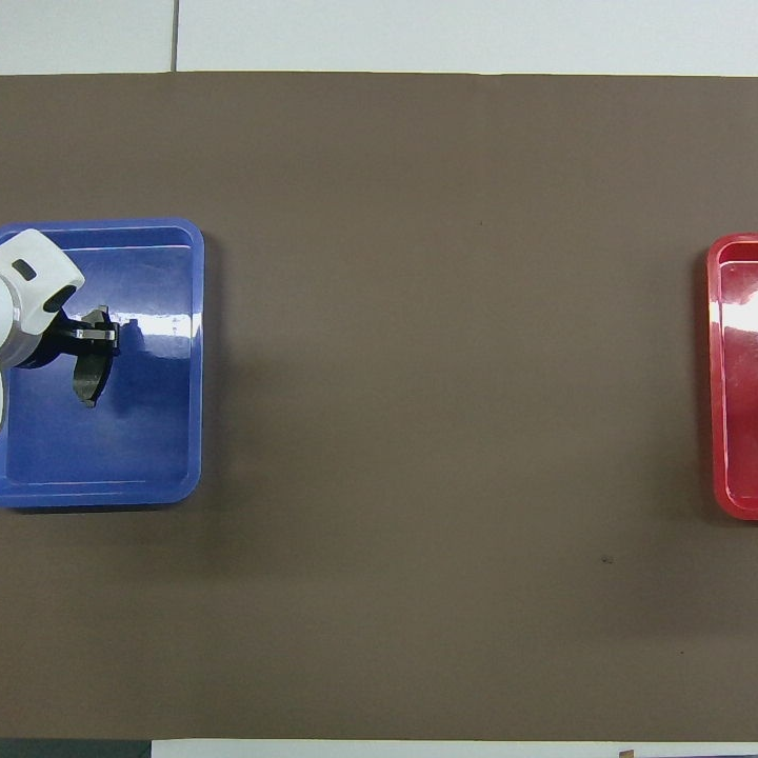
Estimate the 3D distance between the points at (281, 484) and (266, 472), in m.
0.023
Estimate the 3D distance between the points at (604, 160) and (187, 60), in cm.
53.8
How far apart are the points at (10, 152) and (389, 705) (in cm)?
80.9
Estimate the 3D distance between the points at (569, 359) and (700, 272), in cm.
19.2
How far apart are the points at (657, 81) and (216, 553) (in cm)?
77.9
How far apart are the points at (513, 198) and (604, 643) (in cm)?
53.6
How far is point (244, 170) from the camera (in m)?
0.888
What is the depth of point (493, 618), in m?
0.821
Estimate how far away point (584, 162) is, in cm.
88.8
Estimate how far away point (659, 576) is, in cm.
83.5
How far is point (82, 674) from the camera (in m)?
0.813
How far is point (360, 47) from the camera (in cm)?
91.0
